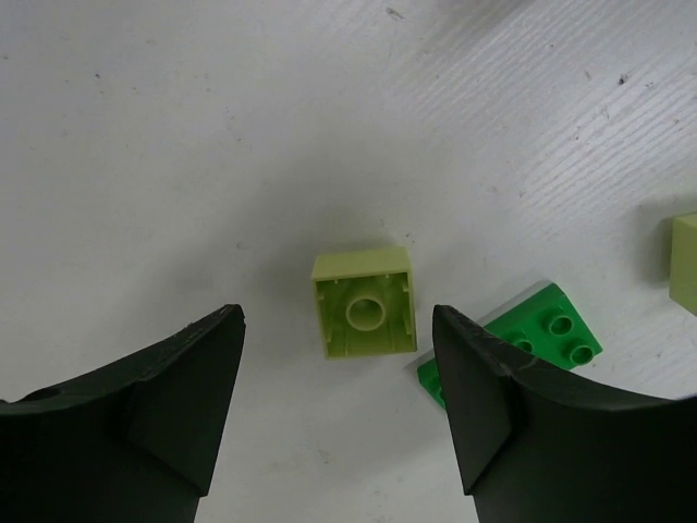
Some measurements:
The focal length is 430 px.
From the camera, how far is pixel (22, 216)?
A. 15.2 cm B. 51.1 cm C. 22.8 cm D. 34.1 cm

A

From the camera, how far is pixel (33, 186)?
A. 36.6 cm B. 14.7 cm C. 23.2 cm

B

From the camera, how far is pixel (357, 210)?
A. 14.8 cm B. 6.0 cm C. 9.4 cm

A

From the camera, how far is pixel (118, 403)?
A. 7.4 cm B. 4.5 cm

A

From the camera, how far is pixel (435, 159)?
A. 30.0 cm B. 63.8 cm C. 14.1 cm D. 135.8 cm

C

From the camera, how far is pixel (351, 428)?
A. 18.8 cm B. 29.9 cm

A

